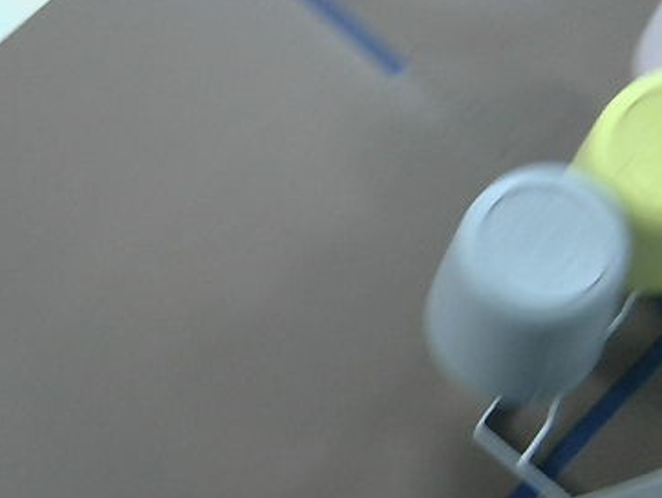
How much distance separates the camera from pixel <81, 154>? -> 50.8 cm
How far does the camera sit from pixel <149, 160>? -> 50.4 cm
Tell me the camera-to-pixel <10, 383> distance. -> 46.2 cm
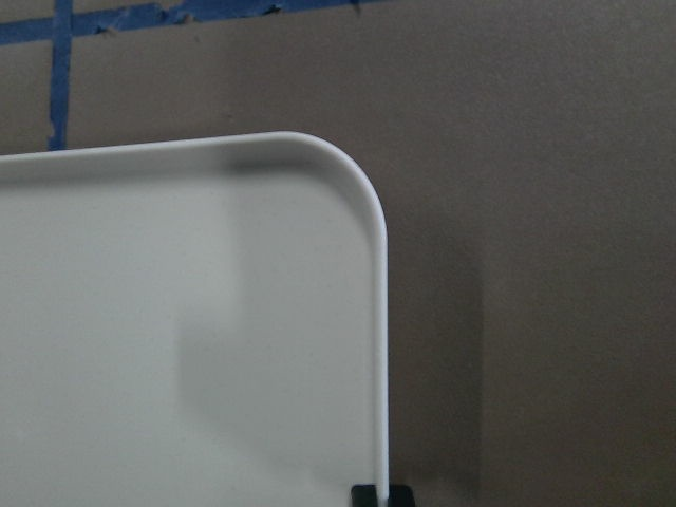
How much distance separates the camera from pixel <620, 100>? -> 15.6 cm
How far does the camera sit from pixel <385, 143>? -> 17.7 cm
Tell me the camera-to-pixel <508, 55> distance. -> 16.6 cm
